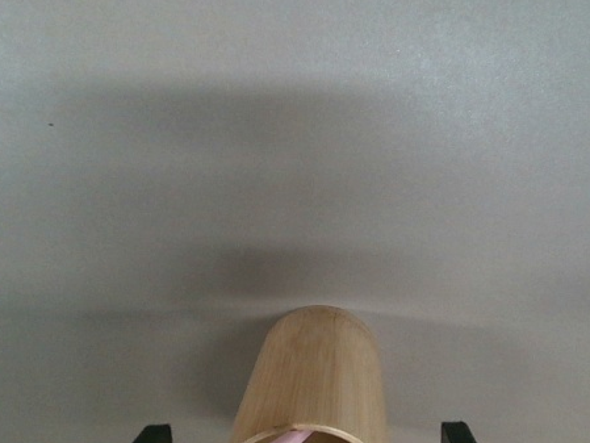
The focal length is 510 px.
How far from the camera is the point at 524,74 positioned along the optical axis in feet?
0.909

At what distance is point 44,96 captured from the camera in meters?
0.314

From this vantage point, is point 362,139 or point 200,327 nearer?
point 362,139

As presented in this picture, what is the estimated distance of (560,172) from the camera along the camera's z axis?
287 millimetres

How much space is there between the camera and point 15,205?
0.334 metres

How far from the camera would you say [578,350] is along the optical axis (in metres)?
0.313

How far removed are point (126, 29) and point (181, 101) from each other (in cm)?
4.8

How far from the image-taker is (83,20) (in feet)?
0.984

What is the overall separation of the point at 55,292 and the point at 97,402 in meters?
0.085

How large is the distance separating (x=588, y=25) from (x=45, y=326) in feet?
1.254

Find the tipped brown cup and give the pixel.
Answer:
[319, 430]

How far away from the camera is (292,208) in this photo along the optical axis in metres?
0.313

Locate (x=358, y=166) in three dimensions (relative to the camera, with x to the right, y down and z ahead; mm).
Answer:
(38, -32, 301)

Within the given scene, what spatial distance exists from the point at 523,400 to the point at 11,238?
353mm

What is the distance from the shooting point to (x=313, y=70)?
11.47 inches

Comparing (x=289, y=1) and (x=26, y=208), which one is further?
(x=26, y=208)

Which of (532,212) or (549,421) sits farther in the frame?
(549,421)

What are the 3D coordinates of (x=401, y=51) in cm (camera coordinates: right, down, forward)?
(5.9, -9.4, 28.3)
